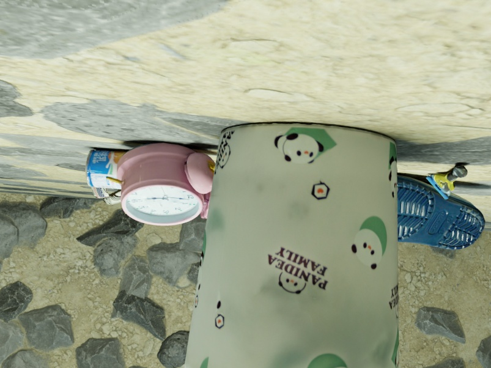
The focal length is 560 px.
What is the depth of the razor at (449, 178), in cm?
73.2
